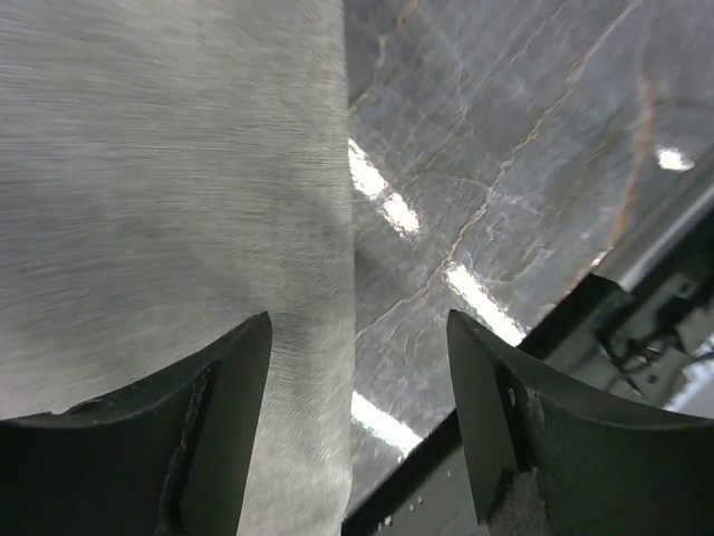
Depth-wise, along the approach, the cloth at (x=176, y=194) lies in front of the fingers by 2.2 centimeters.
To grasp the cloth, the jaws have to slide left.
